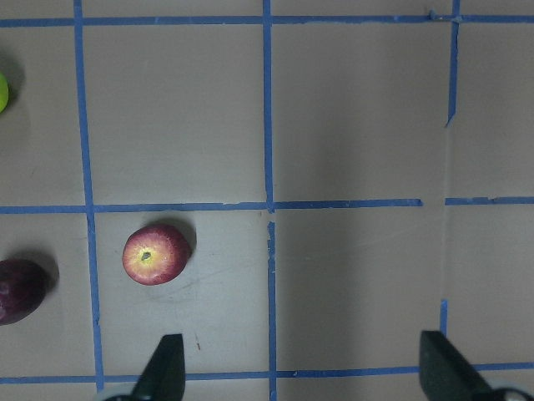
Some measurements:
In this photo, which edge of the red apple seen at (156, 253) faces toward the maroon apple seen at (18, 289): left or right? left
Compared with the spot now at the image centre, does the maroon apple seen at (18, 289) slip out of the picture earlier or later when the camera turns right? earlier
